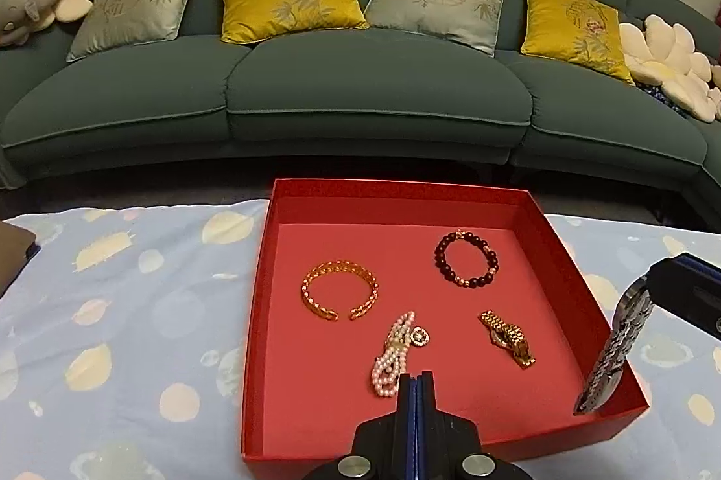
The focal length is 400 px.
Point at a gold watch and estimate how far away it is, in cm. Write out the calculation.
Location: (506, 338)
Endpoints: (480, 313), (535, 360)
Size in pixels = √((535 − 480)² + (360 − 313)²) = 72 px
Real size ≈ 5.7 cm
Distance from the camera = focal length × real size ÷ size in pixels = 400 × 5.7 ÷ 72 = 31.7 cm
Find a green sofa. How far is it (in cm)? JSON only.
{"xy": [378, 98], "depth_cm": 79.1}
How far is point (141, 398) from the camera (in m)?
0.22
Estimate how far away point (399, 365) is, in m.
0.27
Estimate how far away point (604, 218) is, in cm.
124.5
